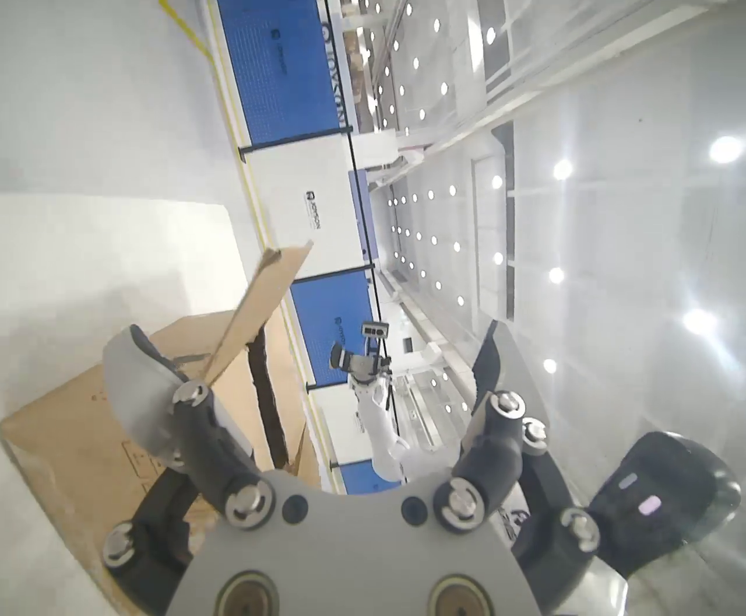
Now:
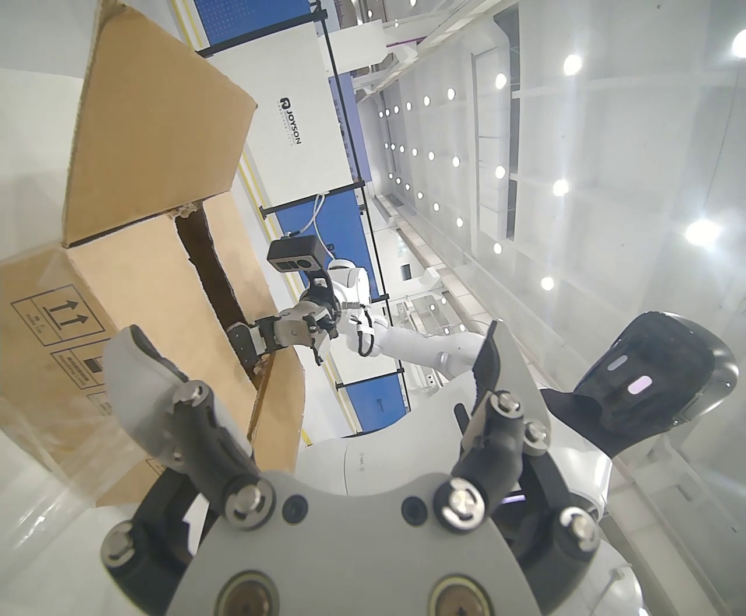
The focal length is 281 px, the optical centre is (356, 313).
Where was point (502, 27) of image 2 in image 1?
[499, 139]
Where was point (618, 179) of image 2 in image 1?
[610, 271]
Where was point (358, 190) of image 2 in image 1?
[368, 270]
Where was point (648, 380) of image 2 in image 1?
[657, 501]
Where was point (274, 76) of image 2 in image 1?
[303, 173]
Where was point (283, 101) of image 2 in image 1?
[308, 194]
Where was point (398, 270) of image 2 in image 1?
[400, 343]
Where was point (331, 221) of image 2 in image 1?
[342, 293]
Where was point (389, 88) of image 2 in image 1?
[397, 182]
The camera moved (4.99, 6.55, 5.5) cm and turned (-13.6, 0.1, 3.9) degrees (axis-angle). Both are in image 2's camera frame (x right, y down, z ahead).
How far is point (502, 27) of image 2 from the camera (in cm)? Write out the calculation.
In image 1: (499, 139)
Lens distortion: too large to triangulate
Depth by eye: about 480.1 cm
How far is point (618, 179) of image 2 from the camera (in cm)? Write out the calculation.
In image 1: (610, 271)
Lens distortion: too large to triangulate
Depth by eye: about 398.6 cm
